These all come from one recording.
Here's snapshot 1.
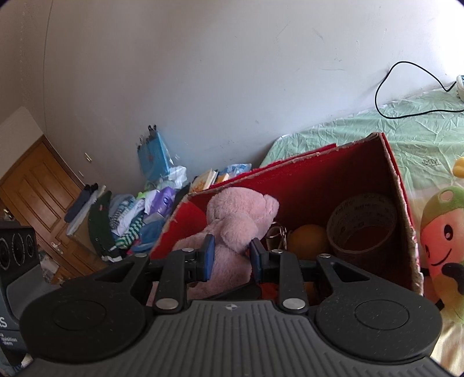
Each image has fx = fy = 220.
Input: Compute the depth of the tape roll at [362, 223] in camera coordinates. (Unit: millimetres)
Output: Roughly 238 mm.
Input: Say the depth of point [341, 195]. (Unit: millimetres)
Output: Somewhere near 231 mm.
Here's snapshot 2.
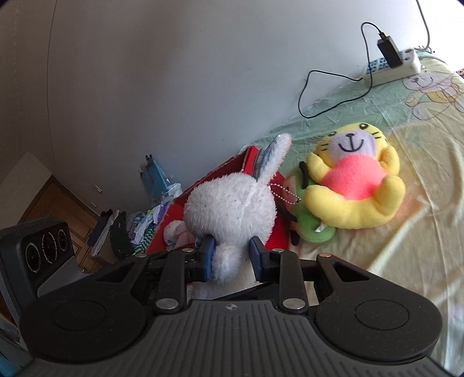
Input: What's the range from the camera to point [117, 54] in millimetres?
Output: 671 mm or so.
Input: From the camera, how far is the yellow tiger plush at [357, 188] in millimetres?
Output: Roughly 221 mm.
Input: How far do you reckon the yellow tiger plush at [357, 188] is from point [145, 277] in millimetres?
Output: About 231 mm, straight-line.
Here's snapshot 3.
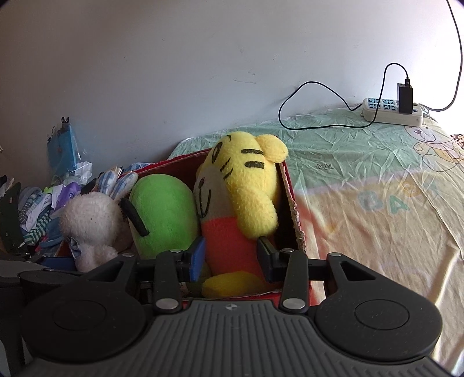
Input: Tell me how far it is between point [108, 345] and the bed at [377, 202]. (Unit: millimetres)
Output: Estimated: 345 mm.
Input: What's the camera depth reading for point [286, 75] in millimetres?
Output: Roughly 506 mm.
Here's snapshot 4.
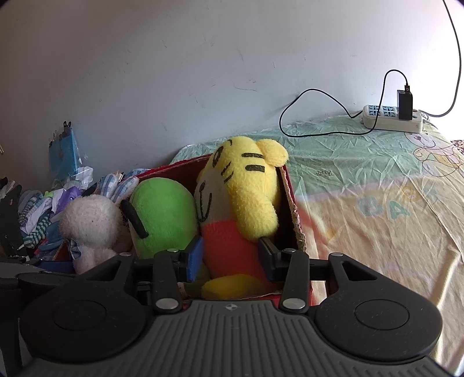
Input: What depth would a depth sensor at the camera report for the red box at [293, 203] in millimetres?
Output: The depth is 164 mm.
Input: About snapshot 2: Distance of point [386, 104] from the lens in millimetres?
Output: 342 mm from the camera.
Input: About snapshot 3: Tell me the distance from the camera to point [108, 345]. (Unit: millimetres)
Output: That's 35 mm.
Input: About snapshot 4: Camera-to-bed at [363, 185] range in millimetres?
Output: Roughly 319 mm from the viewpoint.
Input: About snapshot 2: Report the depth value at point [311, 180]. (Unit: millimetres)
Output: Close to 289 mm.
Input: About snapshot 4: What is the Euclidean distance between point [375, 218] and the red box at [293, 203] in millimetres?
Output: My estimate is 190 mm.
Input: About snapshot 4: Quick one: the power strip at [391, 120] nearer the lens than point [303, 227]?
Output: No.
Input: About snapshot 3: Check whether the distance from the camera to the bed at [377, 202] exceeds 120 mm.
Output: Yes.
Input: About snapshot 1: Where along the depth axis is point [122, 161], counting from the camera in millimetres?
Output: Approximately 1184 mm.
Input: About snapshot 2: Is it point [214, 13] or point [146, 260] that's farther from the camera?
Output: Point [214, 13] lies farther out.
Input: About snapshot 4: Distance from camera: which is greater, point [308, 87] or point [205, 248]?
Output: The farther one is point [308, 87].
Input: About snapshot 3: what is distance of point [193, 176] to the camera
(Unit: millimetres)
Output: 287 mm from the camera.
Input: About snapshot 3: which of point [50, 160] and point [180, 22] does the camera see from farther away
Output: The farther one is point [50, 160].
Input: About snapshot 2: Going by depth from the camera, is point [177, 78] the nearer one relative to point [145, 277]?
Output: No.
